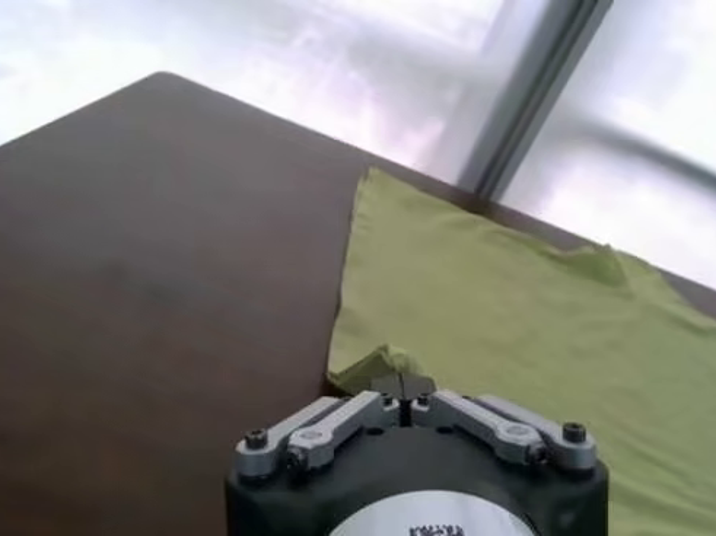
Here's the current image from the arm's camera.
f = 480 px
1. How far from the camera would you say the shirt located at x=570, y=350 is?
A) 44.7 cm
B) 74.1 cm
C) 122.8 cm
A
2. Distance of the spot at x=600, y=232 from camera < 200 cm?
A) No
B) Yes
B
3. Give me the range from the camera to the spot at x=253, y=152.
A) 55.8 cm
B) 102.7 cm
A
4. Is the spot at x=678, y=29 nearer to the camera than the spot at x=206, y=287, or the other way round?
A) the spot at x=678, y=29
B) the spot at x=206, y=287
B
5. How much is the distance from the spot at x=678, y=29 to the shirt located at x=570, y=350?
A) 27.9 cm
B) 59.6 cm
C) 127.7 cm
B
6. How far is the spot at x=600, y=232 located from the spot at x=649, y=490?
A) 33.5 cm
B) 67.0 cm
B
